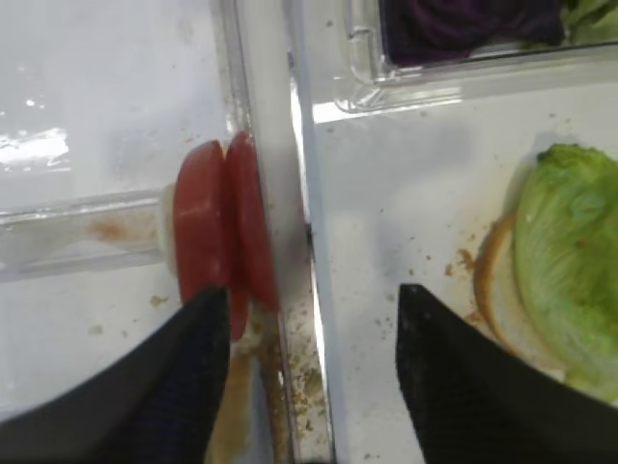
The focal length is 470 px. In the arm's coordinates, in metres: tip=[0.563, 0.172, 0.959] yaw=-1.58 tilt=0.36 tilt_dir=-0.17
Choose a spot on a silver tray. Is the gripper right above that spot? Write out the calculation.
Silver tray: pixel (300, 222)
Where the gripper would land: (295, 257)
Error right in the picture ≈ 0.003 m
Error up in the picture ≈ 0.018 m
Picture right, in the arm's axes = (cos(yaw), sin(yaw)) = (cos(-1.58), sin(-1.58)) = (-0.009, -1.000)
Picture up, in the arm's axes = (-sin(yaw), cos(yaw)) = (1.000, -0.009)
Move = error right × picture right + error up × picture up = 0.003 × (-0.009, -1.000) + 0.018 × (1.000, -0.009) = (0.018, -0.003) m
Target = tip + move = (0.563, 0.172) + (0.018, -0.003) = (0.581, 0.169) m
Distance to move = √(0.018² + (-0.003)²) = 0.018 m
Lined up (within 0.02 m)? 0.018 < 0.02, so yes
